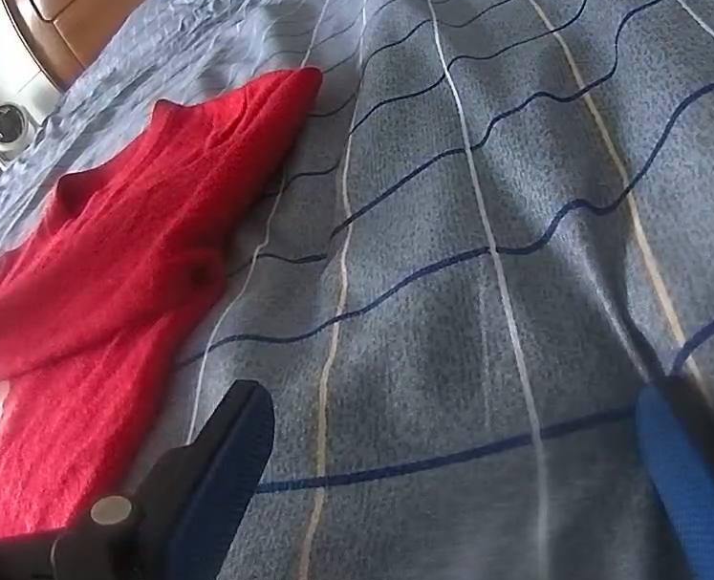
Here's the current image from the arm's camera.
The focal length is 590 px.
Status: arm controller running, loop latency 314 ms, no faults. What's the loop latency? 314 ms
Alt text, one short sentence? A red garment lies on a grey-blue checked cloth in front of a gripper's two blue-padded fingers.
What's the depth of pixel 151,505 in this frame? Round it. 0.08 m
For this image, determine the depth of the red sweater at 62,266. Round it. 0.25 m
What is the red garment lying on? A checked grey-blue cloth
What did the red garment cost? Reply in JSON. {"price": null, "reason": "can't tell from the photo"}
